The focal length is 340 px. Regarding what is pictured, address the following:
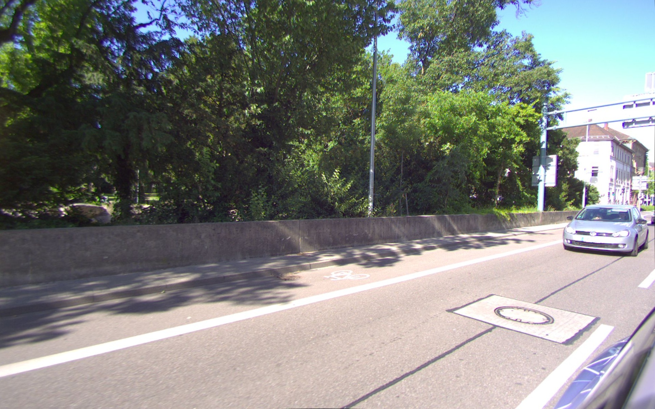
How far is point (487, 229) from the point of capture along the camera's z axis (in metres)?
15.1

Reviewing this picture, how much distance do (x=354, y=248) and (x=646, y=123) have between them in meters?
19.5

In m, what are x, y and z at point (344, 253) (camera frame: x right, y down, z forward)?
(0.54, 1.30, 8.69)

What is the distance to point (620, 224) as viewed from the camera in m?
9.90

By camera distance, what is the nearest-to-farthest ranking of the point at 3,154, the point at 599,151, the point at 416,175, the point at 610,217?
the point at 3,154 → the point at 610,217 → the point at 416,175 → the point at 599,151

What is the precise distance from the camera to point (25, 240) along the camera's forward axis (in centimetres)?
519

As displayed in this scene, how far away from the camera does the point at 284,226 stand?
26.9 feet

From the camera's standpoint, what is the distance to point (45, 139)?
7306 millimetres

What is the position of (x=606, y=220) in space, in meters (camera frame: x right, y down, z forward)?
(8.68, 0.57, 10.38)

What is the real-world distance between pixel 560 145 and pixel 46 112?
33.3m

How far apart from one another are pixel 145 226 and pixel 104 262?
86cm

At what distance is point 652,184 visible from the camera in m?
63.8

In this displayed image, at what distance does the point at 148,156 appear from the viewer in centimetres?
783

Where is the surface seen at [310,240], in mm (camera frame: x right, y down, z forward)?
(-318, 989, 8767)

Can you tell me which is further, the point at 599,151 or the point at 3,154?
the point at 599,151

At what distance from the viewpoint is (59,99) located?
8253 mm

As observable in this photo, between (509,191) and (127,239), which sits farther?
(509,191)

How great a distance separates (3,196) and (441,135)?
61.3 ft

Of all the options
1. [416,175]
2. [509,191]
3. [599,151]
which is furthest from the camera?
[599,151]

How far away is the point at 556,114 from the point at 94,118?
2564 cm

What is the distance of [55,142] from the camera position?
22.0ft

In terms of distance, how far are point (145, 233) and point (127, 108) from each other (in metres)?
3.40

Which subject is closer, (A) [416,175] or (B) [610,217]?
(B) [610,217]
